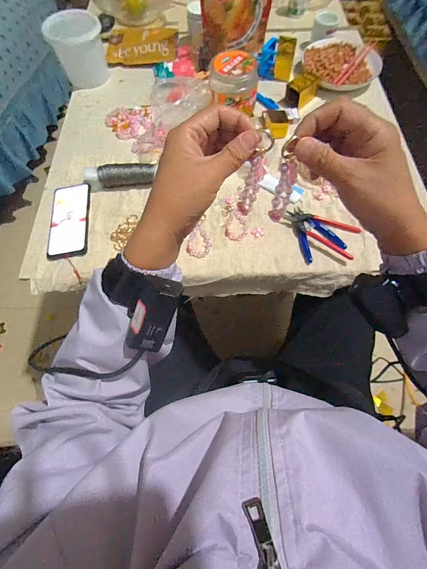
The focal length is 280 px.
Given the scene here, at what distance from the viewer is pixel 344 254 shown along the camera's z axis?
0.507 m

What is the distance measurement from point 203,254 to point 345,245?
261 mm

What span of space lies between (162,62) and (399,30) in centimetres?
110.9

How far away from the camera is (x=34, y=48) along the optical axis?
4.011 ft

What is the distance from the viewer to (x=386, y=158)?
0.231 metres

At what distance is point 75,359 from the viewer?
0.896ft

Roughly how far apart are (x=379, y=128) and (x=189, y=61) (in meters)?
0.742

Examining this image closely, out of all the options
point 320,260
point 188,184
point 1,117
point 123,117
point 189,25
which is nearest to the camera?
point 188,184

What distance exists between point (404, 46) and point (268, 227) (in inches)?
49.33

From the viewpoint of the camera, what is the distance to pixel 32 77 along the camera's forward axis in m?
1.198

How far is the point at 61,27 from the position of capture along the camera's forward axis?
64.6 centimetres

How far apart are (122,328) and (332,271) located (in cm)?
40.0

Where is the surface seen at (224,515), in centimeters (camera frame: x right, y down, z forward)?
(0.6, 12.7, 15.5)

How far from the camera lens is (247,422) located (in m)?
0.220

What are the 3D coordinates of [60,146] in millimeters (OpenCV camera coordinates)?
(-355, -320, 655)

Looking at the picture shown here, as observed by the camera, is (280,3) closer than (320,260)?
No

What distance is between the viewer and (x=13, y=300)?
105.2 centimetres

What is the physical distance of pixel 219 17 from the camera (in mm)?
674

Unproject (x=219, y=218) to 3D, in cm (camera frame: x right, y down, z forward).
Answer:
(1.2, -13.0, 55.8)

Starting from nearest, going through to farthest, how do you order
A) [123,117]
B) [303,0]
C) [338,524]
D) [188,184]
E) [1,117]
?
[338,524]
[188,184]
[123,117]
[303,0]
[1,117]

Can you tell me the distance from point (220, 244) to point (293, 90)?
1.477 feet

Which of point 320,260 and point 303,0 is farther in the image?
point 303,0
